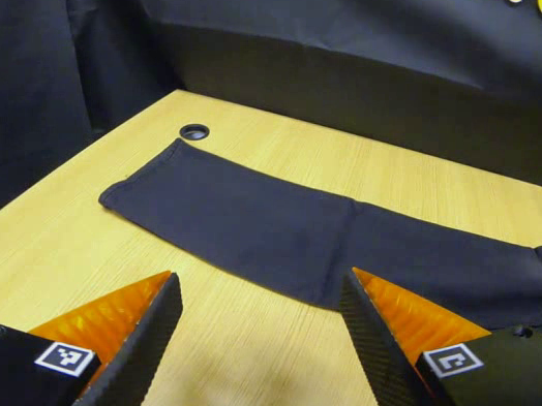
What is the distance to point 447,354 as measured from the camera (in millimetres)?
73

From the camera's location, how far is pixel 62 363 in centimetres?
6.5

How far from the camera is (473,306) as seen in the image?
24.6cm

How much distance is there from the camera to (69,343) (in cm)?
8.2

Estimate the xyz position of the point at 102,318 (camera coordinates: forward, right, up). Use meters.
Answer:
(0.101, -0.058, -0.049)

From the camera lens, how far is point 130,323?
0.102 meters

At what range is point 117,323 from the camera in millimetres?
100

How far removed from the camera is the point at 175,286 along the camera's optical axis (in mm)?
144

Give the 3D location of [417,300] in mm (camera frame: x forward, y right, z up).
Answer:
(118, 57, -46)

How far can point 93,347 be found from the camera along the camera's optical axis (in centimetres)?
8.3

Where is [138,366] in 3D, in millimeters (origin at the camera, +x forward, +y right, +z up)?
(92, -43, -64)

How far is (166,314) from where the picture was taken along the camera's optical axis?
128 millimetres
